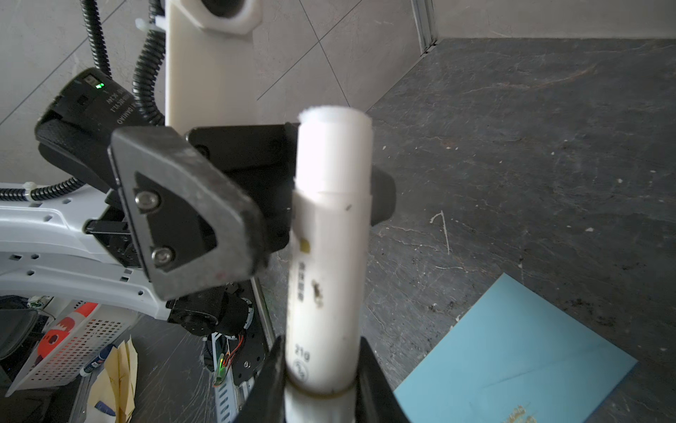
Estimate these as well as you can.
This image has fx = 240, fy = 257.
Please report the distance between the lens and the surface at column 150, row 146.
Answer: 3.1 inches
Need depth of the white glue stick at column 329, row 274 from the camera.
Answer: 2.6 inches
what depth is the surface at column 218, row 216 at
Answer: 2.5 inches
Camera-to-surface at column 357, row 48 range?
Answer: 24.4 inches
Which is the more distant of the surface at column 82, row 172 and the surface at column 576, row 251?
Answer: the surface at column 576, row 251
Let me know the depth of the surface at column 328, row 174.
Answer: 2.5 inches
